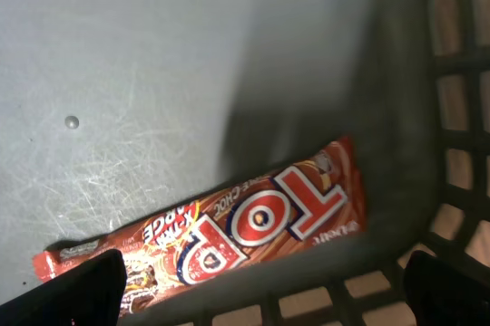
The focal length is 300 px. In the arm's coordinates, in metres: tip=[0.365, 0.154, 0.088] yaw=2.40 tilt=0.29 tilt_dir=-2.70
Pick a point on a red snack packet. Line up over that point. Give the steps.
Red snack packet: at (295, 207)
Spot straight below the gripper: (247, 207)
Gap right in the image ~ 0.025 m
Gap up in the image ~ 0.000 m
Image right, in the arm's axes = (cos(yaw), sin(yaw)) = (cos(2.40), sin(2.40)) = (-0.737, 0.675)
Image up, in the arm's axes = (-sin(yaw), cos(yaw)) = (-0.675, -0.737)
Move = gap right * image right + gap up * image up = 0.025 * (-0.737, 0.675) + 0.000 * (-0.675, -0.737) = (-0.018, 0.017) m
Target = tip + move = (0.365, 0.154) + (-0.018, 0.017) = (0.347, 0.171) m
Distance to move = sqrt((-0.018)**2 + 0.017**2) = 0.025 m
Lined up before moving (within 0.02 m)? 0.025 >= 0.02, so no
